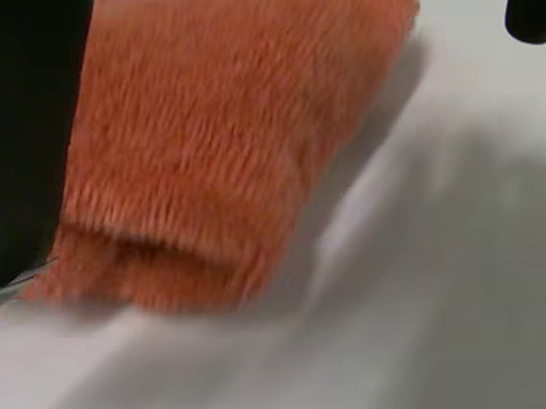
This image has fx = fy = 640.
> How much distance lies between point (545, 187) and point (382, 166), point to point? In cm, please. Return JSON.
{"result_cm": 4.9}
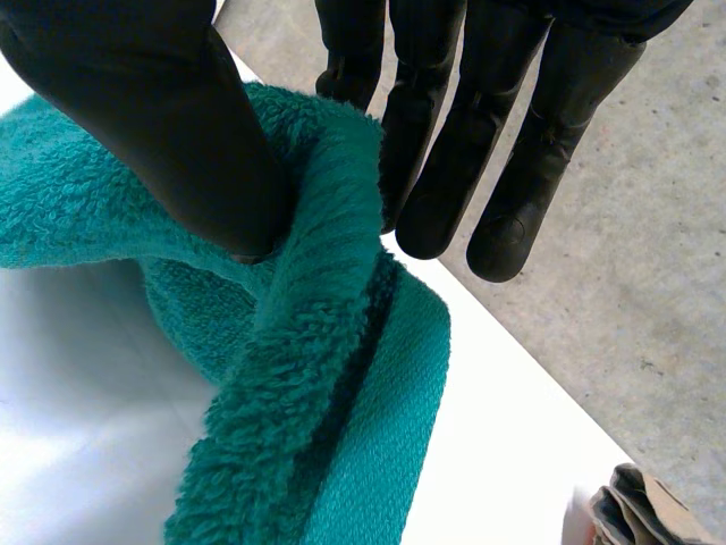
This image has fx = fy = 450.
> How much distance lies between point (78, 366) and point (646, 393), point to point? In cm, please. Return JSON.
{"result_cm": 65.8}
